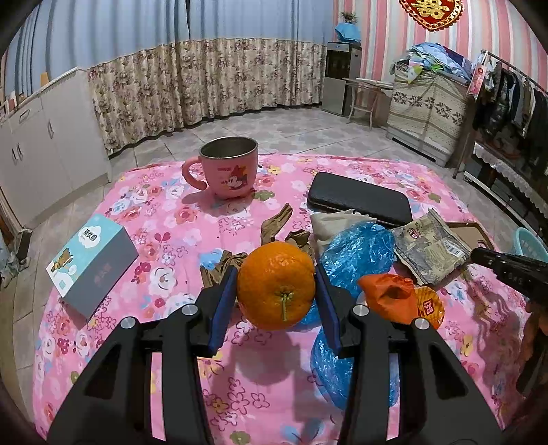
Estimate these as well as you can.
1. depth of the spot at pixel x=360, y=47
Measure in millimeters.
1870
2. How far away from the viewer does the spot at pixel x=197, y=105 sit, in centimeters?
185.5
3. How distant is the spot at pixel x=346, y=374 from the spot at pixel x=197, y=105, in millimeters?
2332
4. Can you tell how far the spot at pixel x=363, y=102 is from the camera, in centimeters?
221.2
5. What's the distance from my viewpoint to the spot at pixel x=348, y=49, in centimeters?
182.1
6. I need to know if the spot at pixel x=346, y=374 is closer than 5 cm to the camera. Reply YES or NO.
NO.
